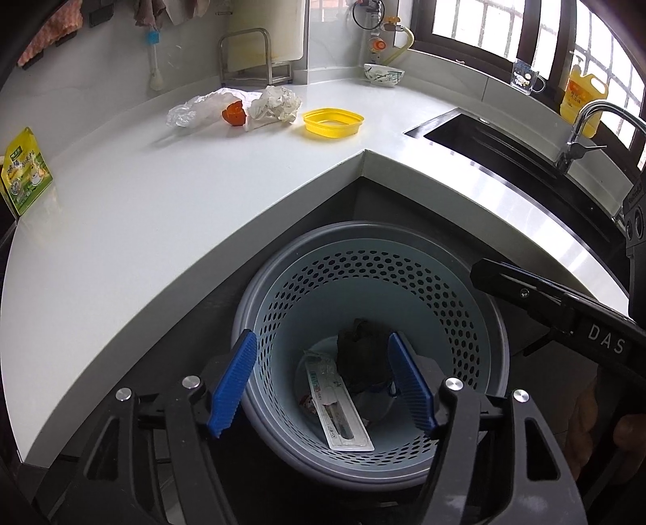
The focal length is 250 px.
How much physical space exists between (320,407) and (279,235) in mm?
223

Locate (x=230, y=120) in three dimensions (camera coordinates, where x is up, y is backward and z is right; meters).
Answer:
(0.210, -0.282, -0.129)

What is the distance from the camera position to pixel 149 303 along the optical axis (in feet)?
0.419

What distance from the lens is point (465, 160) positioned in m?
0.267

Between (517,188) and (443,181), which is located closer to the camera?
(443,181)

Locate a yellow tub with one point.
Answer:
(333,121)

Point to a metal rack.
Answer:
(254, 57)

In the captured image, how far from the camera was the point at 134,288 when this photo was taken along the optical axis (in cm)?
13.2

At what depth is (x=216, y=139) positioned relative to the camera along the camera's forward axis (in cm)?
26.5

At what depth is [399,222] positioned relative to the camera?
12.05 inches

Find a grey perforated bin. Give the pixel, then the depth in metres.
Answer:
(363, 279), 0.335 metres

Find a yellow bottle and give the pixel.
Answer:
(582, 97)

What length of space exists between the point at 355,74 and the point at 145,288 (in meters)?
0.808

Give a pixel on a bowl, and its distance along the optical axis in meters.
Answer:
[384,75], 0.494 meters

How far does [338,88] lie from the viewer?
1.547 feet

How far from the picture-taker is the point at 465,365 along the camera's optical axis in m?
0.243

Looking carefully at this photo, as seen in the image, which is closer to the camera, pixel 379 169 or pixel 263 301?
pixel 263 301

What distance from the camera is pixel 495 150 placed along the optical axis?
475mm

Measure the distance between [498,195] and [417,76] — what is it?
2.058 feet

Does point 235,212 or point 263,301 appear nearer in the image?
point 235,212

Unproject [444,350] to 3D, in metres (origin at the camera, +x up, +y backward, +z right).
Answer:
(-0.107, -0.292, 0.163)

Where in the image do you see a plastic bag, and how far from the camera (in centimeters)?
(194, 111), 26.0 centimeters

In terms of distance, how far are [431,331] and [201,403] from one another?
0.320 m
